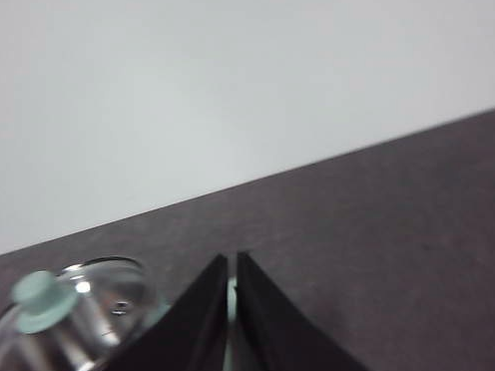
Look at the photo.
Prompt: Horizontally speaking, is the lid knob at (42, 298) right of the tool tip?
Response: no

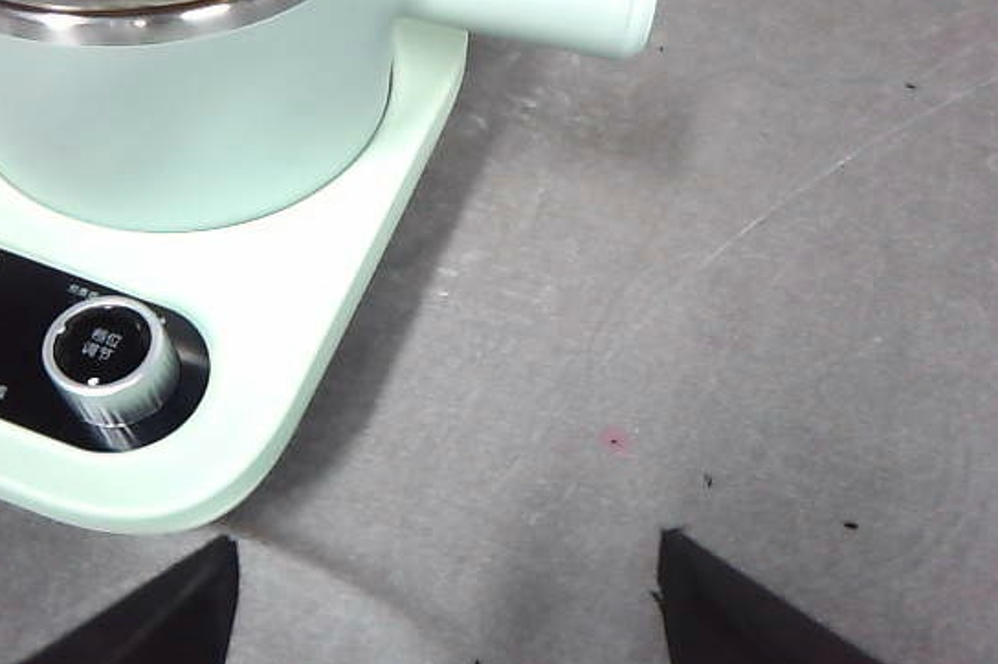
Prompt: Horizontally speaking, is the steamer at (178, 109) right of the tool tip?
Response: no

